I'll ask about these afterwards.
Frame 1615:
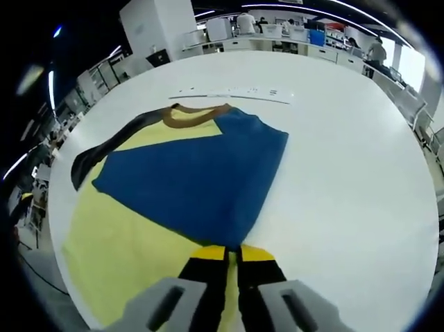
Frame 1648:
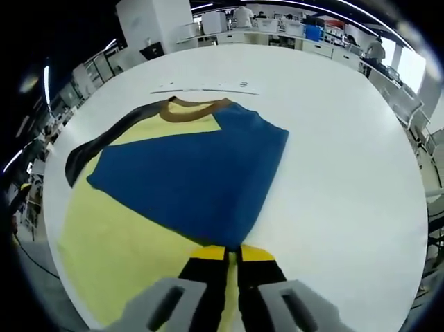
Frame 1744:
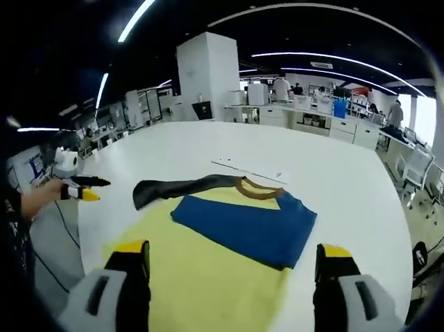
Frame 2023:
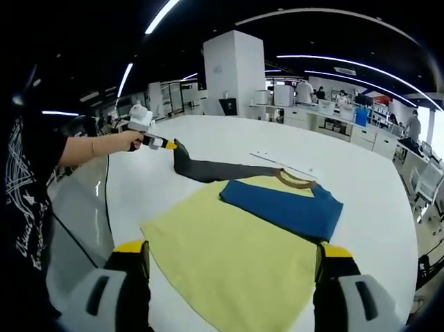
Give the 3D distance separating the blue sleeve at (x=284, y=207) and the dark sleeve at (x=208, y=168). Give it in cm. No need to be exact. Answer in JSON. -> {"value_cm": 30}
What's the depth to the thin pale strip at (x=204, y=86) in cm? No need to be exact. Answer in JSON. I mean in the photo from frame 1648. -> {"value_cm": 27}
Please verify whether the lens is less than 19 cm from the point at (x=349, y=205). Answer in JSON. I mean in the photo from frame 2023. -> {"value": false}
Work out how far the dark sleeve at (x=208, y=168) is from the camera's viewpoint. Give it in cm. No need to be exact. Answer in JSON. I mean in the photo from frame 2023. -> {"value_cm": 52}
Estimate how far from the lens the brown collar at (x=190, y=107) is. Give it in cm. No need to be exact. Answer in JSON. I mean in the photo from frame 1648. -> {"value_cm": 22}
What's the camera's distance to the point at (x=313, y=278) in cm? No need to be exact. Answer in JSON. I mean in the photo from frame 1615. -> {"value_cm": 9}
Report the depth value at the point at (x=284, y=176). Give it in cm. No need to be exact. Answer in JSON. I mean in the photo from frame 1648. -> {"value_cm": 15}
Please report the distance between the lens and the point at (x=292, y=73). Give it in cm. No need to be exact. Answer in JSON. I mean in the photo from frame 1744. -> {"value_cm": 504}
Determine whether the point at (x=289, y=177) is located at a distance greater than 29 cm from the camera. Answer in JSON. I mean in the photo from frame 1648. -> {"value": false}
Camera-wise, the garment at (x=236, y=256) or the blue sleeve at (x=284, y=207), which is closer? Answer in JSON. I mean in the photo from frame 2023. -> {"value": "garment"}
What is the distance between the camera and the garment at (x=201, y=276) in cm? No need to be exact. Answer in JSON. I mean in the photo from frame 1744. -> {"value_cm": 20}
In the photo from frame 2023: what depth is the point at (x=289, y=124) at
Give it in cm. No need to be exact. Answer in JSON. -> {"value_cm": 220}
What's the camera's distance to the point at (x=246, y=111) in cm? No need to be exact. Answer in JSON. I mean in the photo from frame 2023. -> {"value_cm": 283}
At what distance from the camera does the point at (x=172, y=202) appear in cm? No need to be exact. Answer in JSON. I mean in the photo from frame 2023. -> {"value_cm": 38}
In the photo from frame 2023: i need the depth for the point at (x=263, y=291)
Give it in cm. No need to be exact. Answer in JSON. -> {"value_cm": 17}
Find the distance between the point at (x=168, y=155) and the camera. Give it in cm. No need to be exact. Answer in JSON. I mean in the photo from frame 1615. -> {"value_cm": 18}
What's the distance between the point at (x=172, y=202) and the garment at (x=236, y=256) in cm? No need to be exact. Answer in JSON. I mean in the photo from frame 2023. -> {"value_cm": 23}
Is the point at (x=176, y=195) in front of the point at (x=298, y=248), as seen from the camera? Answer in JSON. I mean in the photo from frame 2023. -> {"value": false}
